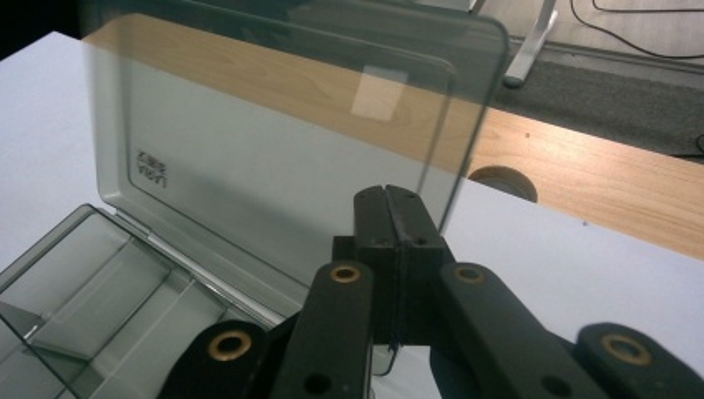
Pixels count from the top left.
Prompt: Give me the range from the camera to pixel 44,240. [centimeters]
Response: 19.9 centimeters

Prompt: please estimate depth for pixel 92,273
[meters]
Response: 0.229 meters

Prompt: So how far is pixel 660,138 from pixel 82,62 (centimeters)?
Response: 139.3 centimeters

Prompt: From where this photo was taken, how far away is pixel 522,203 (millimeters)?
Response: 228 millimeters

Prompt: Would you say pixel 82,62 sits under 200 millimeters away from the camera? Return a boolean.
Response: false

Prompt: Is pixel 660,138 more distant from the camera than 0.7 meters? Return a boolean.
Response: true

